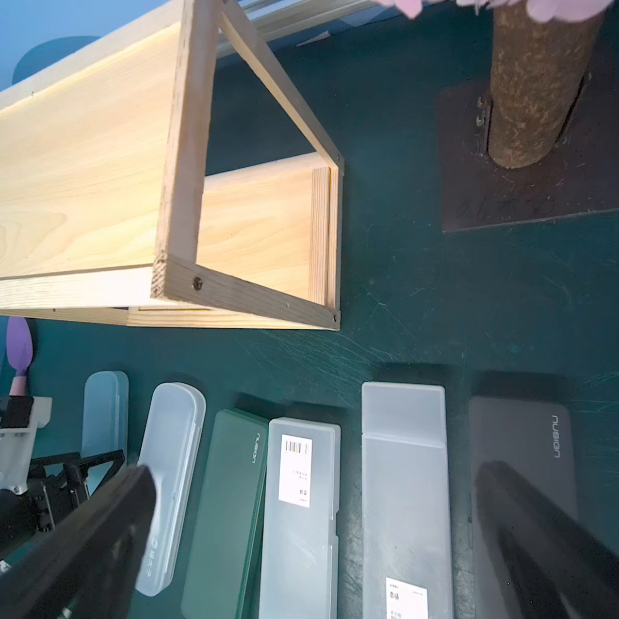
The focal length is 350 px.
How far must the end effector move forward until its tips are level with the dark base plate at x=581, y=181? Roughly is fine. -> 238 mm.
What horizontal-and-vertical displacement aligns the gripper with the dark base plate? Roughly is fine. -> Right 227 mm, up 39 mm.
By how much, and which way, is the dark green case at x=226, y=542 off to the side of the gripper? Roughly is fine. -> Left 84 mm.
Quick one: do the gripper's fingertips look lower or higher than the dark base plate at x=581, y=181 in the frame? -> Lower.
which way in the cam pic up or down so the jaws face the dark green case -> Down.
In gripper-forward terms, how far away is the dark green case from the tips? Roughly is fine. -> 152 mm.
